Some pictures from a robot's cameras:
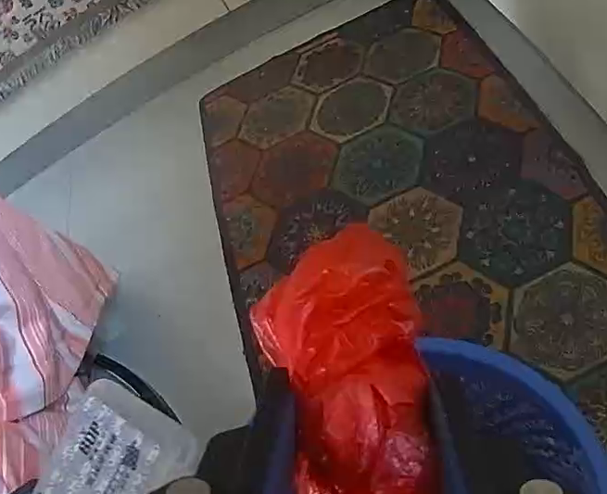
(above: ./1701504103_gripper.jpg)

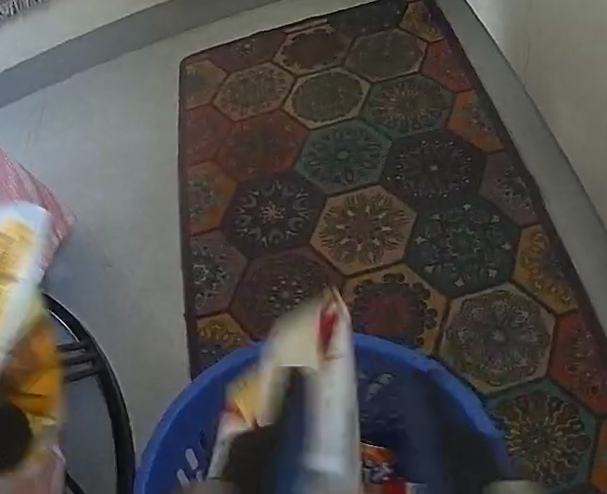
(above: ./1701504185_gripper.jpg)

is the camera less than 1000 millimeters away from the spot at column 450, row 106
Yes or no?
yes
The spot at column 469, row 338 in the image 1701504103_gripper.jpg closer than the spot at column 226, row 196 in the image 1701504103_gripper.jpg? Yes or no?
yes
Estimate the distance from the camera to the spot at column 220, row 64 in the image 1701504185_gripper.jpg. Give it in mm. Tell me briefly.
It's 951 millimeters away.
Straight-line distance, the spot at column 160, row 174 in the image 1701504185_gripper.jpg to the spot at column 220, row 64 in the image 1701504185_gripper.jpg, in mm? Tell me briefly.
Estimated: 239 millimeters.
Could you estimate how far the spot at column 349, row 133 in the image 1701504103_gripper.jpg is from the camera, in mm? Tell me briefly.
Close to 804 millimeters.
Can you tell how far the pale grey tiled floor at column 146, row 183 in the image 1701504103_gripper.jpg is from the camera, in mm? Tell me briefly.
937 millimeters from the camera.
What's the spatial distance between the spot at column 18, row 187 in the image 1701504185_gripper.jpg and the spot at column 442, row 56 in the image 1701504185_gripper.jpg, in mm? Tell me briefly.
Around 646 millimeters, point to point.
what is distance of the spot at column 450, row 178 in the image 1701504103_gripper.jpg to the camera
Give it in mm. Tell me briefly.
About 695 millimeters.
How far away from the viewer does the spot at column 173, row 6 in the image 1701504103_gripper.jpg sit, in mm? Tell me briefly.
Estimated at 891 millimeters.
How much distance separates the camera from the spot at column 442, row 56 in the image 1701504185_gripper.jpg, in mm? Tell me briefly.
Somewhere near 840 millimeters.
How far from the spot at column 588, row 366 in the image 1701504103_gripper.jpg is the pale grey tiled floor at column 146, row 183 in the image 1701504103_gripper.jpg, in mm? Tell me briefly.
That's roughly 733 millimeters.
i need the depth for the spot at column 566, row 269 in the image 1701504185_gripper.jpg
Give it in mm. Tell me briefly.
Estimated at 619 millimeters.
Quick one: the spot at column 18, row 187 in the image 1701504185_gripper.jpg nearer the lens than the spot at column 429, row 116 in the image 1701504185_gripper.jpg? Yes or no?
yes
